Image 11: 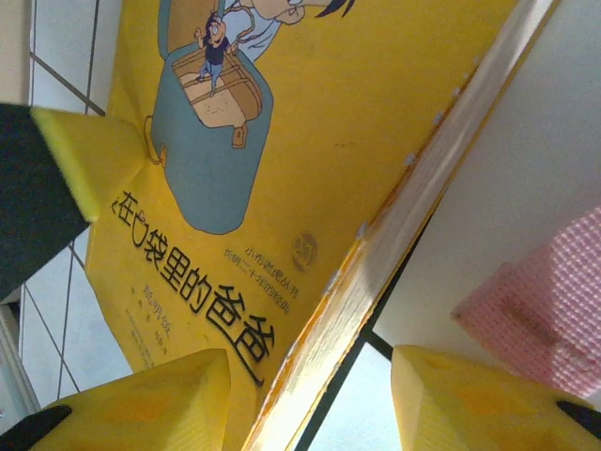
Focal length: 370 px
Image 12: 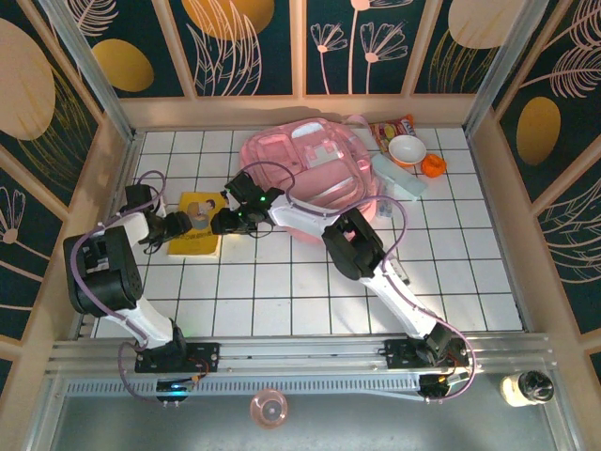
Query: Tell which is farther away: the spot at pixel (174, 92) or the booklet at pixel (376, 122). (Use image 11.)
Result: The spot at pixel (174, 92)
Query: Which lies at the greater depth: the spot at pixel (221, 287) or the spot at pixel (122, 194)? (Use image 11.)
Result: The spot at pixel (122, 194)
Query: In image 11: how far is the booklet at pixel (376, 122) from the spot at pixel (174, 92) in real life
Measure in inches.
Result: 3.1 inches
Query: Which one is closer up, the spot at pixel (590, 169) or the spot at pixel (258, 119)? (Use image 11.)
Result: The spot at pixel (590, 169)
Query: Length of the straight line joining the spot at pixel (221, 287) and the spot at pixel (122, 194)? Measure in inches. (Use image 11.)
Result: 2.9 inches
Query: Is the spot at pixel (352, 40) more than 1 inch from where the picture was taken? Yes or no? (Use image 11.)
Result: Yes
